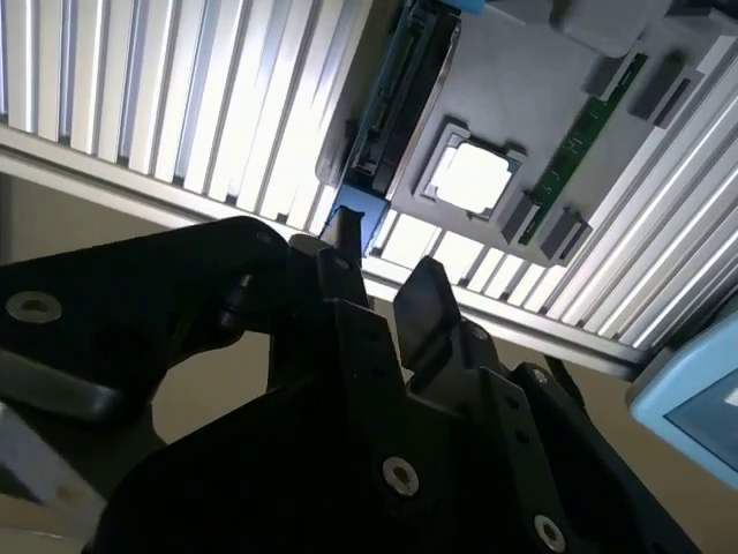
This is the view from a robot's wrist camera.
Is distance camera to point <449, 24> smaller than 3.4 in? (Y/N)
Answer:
N
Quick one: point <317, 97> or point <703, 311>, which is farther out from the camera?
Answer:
point <703, 311>
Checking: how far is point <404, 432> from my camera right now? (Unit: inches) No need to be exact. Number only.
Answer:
3
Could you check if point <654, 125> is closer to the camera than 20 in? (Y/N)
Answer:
Y
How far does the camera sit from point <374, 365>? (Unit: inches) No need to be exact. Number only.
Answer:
3
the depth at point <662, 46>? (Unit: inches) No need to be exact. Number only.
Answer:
11
